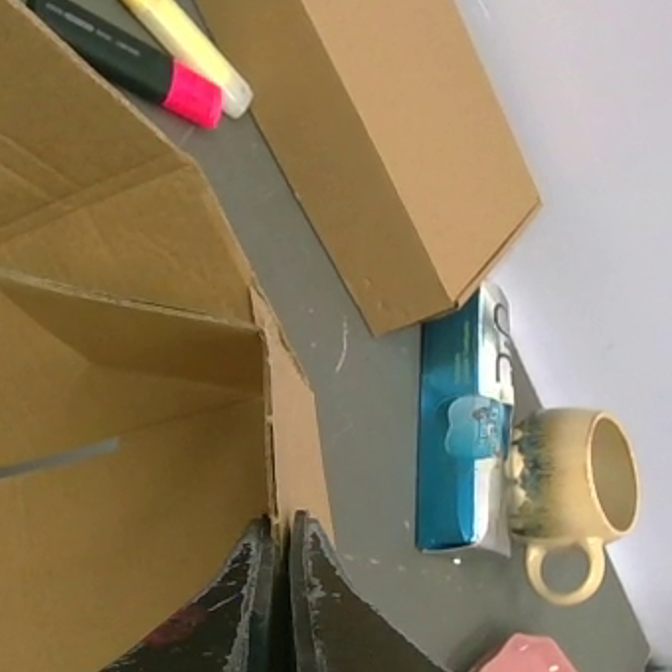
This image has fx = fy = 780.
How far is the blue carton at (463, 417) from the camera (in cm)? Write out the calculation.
Physical span ≈ 6.2 cm
Endpoints: (420, 416), (513, 419)
Apparent span = √((513 − 420)² + (419 − 416)²) = 93 px
Depth = focal length × physical span / apparent span = 780 × 6.2 / 93 = 52.0 cm
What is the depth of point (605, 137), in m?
0.56
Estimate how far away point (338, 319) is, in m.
0.48
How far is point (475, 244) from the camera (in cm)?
49.9
